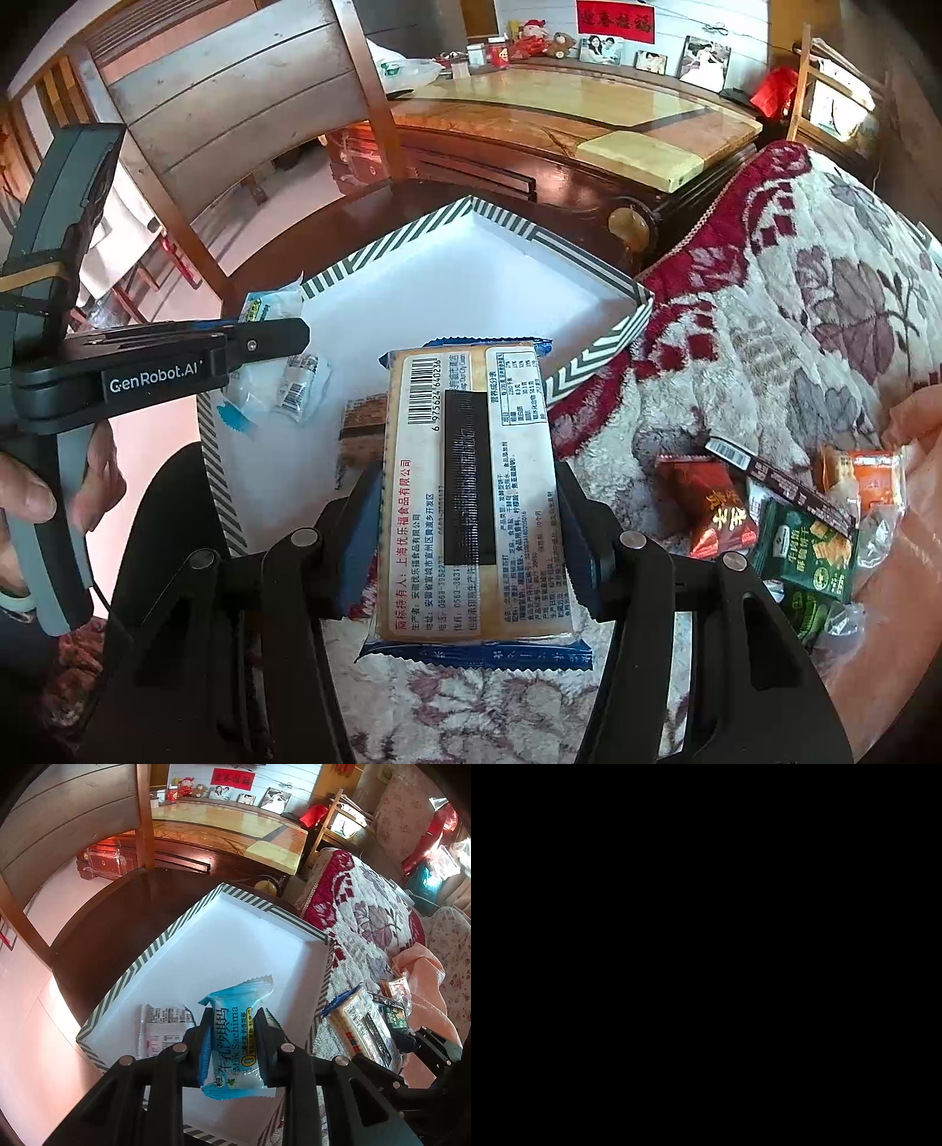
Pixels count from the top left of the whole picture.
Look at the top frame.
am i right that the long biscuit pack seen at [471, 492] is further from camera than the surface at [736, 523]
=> No.
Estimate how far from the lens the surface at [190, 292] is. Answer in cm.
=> 123.6 cm.
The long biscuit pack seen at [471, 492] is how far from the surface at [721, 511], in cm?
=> 14.4 cm.
